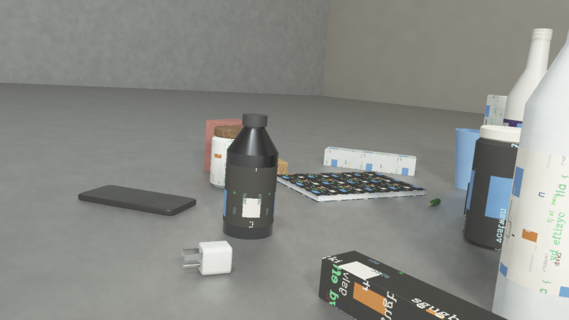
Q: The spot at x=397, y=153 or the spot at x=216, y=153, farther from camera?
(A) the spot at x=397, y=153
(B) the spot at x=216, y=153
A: A
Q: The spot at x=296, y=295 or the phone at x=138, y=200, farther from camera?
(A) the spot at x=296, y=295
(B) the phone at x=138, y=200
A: B
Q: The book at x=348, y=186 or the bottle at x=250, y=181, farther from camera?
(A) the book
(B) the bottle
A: A
